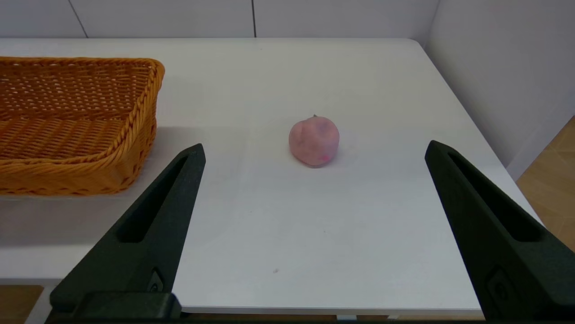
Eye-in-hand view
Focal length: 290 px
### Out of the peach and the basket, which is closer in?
The peach

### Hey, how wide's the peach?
2.6 inches

